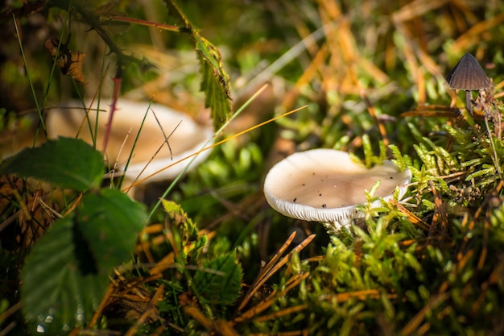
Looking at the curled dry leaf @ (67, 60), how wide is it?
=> The width across the curled dry leaf @ (67, 60) works out to 1 centimeter.
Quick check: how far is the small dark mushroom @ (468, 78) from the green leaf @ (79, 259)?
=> Measured point to point, the small dark mushroom @ (468, 78) and the green leaf @ (79, 259) are 16 centimeters apart.
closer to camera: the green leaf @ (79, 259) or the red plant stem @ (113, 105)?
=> Of the green leaf @ (79, 259) and the red plant stem @ (113, 105), the one in front from the camera's view is the green leaf.
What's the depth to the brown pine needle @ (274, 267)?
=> The range from the camera to the brown pine needle @ (274, 267) is 23 centimeters.
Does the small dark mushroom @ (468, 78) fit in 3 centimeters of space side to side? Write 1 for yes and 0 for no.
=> 1
